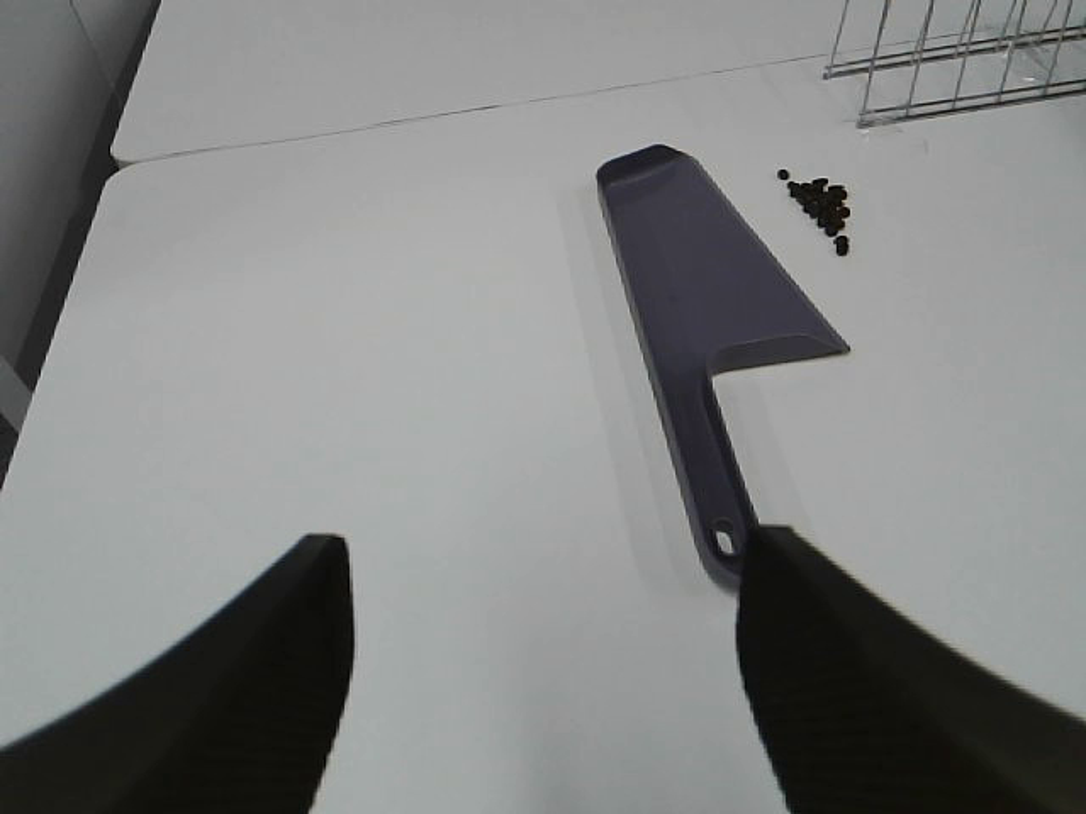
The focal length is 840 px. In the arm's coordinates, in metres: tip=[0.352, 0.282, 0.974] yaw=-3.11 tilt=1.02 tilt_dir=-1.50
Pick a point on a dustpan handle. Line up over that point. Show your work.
Dustpan handle: at (722, 511)
Spot straight below the gripper: below the image
Offset right in the image: about 0.077 m
Offset up in the image: about 0.141 m
Image right, in the arm's axes = (cos(yaw), sin(yaw)) = (cos(-3.11), sin(-3.11)) = (-1.000, -0.032)
Image up, in the arm's axes = (-sin(yaw), cos(yaw)) = (0.032, -1.000)
Move = offset right * image right + offset up * image up = 0.077 * (-1.000, -0.032) + 0.141 * (0.032, -1.000) = (-0.072, -0.143) m
Target = tip + move = (0.352, 0.282) + (-0.072, -0.143) = (0.280, 0.139) m
Distance to move = sqrt((-0.072)^2 + (-0.143)^2) = 0.160 m
Lined up before the move (within 0.02 m)? 0.160 >= 0.02, so no
